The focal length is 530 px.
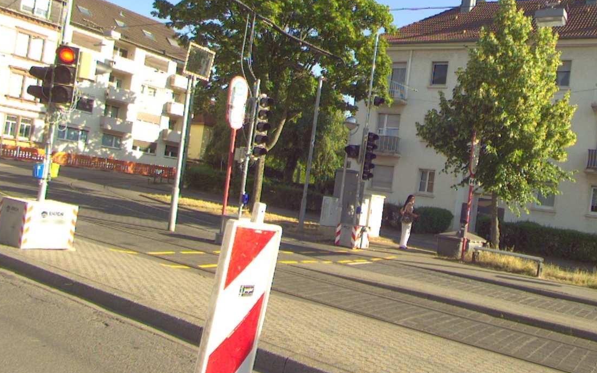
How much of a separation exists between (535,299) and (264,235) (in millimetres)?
8124

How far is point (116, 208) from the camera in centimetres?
1786

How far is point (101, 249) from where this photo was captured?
9.23 meters

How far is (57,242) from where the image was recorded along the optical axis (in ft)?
26.6

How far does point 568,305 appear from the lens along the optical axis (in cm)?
1021

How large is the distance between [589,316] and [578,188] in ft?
54.1

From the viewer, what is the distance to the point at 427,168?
93.3 ft

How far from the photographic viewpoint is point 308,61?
66.7ft

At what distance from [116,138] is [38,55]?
373 inches

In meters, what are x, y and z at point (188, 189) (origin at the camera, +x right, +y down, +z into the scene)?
(-6.55, 0.18, 33.91)

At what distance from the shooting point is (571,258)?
20.0 metres

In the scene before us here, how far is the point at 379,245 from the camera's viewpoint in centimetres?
1665

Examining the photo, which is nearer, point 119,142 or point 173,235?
point 173,235

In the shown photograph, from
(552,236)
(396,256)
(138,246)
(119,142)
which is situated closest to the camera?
(138,246)

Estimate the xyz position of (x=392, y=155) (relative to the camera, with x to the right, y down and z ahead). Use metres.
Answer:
(5.23, -1.66, 29.00)

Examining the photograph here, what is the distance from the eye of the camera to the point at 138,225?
46.4 ft

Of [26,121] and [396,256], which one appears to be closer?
[396,256]

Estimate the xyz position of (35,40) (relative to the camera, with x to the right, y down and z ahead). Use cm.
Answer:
(-2171, -1178, 4828)

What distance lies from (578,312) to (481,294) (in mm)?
1808

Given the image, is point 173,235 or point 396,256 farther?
point 396,256

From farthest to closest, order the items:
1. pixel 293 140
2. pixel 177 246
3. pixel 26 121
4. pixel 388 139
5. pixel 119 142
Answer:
pixel 119 142
pixel 26 121
pixel 293 140
pixel 388 139
pixel 177 246

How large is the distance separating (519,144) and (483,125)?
4.00ft

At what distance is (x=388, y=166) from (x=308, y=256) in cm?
1834
